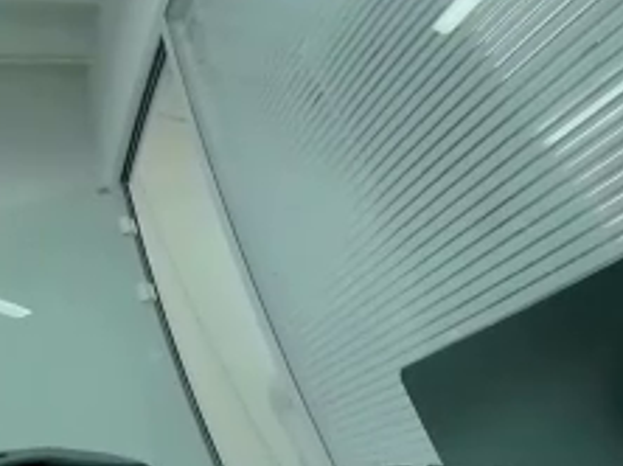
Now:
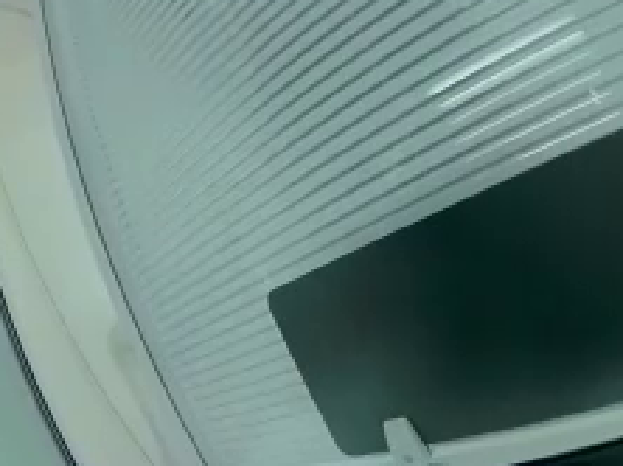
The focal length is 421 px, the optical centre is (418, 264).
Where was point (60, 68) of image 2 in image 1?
[224, 191]
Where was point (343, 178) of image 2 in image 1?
[454, 283]
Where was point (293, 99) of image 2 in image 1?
[410, 223]
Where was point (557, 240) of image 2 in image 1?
[614, 330]
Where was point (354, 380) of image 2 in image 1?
[473, 439]
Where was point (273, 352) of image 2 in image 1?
[408, 414]
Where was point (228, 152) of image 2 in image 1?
[367, 263]
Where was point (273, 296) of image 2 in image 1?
[407, 371]
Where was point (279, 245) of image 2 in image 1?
[411, 334]
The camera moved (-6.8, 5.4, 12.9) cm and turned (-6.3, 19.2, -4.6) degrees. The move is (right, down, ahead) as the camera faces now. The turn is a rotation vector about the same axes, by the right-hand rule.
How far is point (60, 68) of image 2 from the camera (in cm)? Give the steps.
Match in image 1: (224, 191)
Lens distortion: too large to triangulate
Depth by eye ≈ 66.6 cm
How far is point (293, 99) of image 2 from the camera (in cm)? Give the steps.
Match in image 1: (410, 223)
Lens distortion: too large to triangulate
Depth by eye ≈ 47.4 cm
